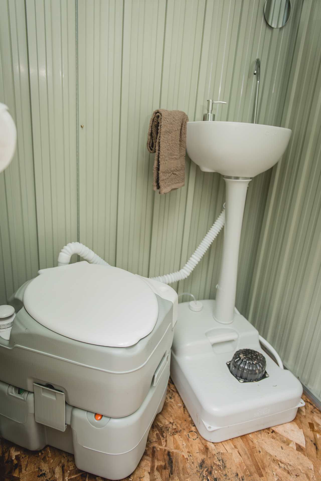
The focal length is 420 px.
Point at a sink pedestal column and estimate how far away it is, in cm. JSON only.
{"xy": [230, 248], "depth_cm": 150.4}
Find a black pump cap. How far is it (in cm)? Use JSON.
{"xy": [248, 365], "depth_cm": 137.0}
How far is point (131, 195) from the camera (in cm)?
154.5
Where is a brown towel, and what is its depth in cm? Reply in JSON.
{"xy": [167, 148], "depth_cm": 134.9}
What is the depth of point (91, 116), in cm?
141.6
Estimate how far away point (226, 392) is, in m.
1.323
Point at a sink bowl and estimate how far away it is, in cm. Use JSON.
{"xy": [235, 146], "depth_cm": 129.2}
